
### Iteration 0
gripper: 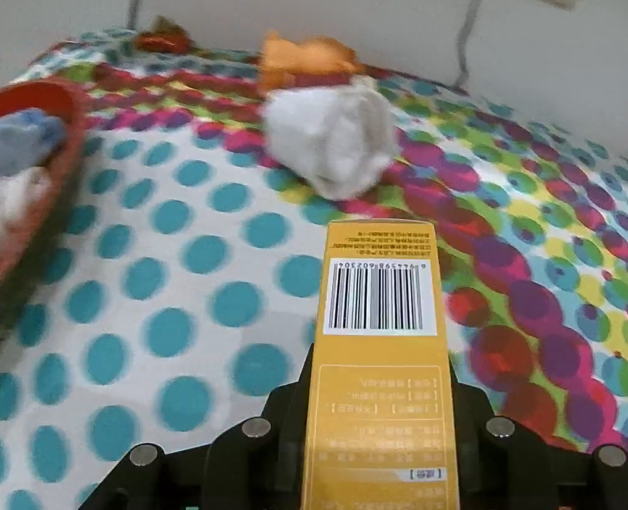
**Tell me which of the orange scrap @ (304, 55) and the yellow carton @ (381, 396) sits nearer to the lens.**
The yellow carton.

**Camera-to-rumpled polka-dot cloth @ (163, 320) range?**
0.161 metres.

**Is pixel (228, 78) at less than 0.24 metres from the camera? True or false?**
False.


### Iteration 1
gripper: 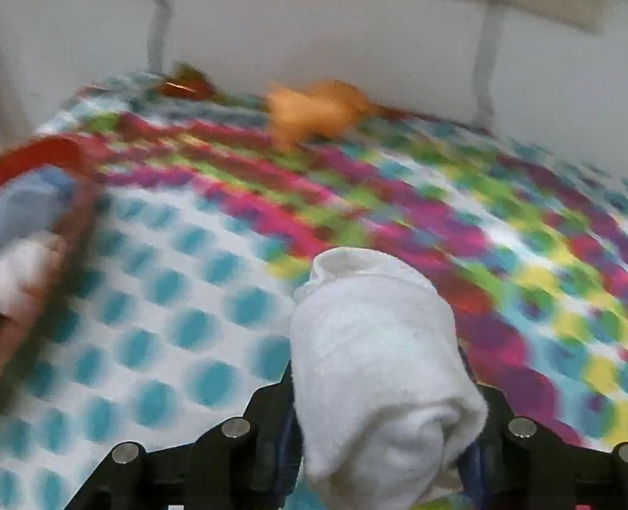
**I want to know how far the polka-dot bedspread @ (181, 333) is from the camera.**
0.189 metres.

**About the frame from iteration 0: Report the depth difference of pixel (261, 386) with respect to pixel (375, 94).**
-0.039 metres.


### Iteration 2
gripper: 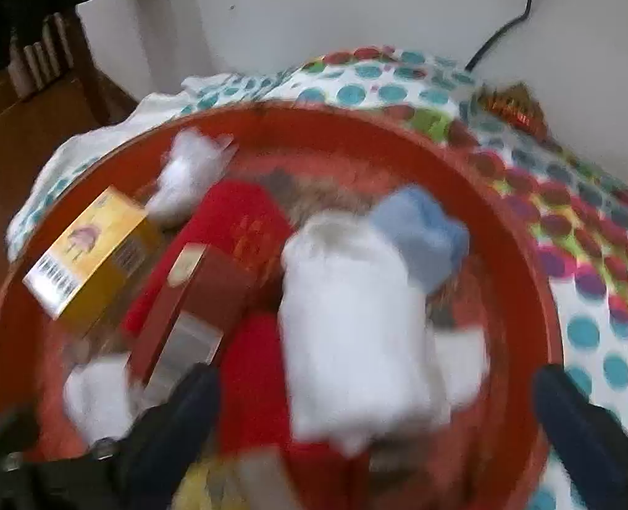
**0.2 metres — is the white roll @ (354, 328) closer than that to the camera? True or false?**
True.

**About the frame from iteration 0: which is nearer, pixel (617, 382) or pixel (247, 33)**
Pixel (617, 382).

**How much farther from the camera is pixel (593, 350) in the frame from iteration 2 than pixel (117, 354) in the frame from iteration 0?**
0.031 metres.

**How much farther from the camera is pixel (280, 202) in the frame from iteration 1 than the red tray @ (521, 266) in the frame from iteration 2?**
0.069 metres.

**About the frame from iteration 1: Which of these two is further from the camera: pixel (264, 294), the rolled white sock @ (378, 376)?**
Pixel (264, 294).

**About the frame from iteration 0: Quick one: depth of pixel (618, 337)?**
0.153 metres.

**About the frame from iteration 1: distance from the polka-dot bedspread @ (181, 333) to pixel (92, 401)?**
0.064 metres.

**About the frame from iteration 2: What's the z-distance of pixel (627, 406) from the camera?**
0.155 metres.

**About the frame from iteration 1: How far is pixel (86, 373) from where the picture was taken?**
0.176 metres.

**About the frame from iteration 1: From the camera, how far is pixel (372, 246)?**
0.216 metres.

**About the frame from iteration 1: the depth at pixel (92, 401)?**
0.165 metres.

